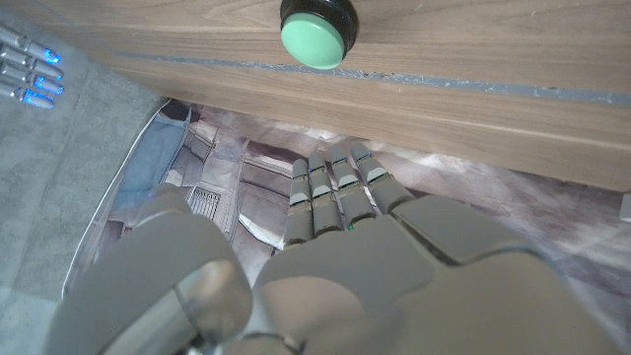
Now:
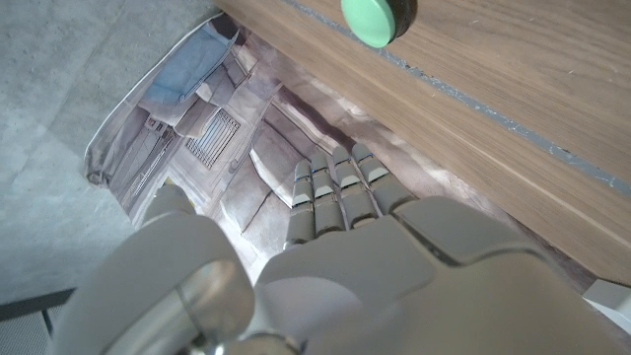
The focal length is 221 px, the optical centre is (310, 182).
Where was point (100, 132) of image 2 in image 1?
[74, 265]
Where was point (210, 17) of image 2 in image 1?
[159, 107]
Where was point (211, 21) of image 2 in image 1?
[161, 111]
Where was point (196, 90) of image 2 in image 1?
[165, 180]
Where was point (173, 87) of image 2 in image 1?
[140, 187]
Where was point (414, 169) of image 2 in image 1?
[405, 165]
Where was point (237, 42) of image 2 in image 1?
[192, 120]
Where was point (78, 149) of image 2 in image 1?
[52, 294]
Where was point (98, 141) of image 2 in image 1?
[74, 275]
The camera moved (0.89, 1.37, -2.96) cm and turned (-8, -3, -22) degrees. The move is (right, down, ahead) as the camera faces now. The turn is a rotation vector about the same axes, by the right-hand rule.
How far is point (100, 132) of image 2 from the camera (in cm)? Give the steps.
Same point in image 1: (74, 265)
Lens distortion: small, but non-square pixels can throw off triangulation
Estimated depth ~ 81.2 cm
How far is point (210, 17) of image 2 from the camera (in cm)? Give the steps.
Same point in image 1: (159, 107)
Lens distortion: small, but non-square pixels can throw off triangulation
Estimated depth ~ 84.4 cm
